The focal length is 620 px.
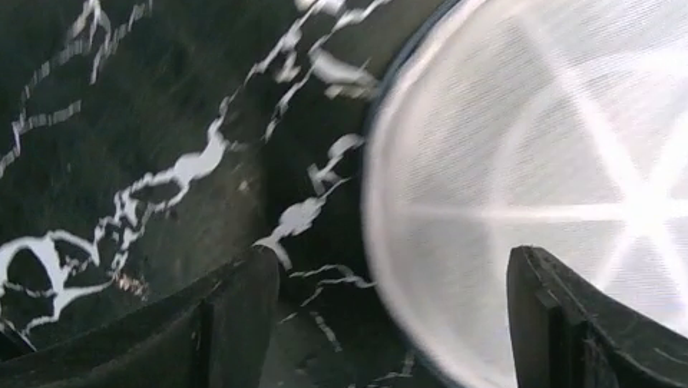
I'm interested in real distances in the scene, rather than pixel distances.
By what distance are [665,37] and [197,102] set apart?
14.4 centimetres

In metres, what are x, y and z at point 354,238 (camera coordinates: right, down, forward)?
(0.004, 0.014, 0.196)

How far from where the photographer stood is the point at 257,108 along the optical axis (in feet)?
0.626

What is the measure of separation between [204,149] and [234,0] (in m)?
0.045

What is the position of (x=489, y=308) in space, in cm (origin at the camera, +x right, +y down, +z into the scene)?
(4.8, 3.7, 19.9)

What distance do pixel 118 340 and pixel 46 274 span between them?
12.6 centimetres

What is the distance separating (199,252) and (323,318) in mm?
43

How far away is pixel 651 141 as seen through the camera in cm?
18.6

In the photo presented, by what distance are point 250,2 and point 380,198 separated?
70mm

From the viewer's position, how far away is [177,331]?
0.306ft

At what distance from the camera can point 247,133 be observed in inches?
7.56

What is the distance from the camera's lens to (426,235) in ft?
0.640

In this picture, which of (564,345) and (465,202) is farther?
(465,202)

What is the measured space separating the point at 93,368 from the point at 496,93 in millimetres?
142

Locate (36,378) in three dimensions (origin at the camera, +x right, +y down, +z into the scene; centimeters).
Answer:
(-3.4, 2.1, 7.5)

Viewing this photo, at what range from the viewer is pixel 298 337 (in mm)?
203

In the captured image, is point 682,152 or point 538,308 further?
point 682,152

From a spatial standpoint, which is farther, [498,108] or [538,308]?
[498,108]

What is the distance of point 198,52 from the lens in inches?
7.43

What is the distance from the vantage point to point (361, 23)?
0.606 feet

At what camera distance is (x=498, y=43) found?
0.184 metres
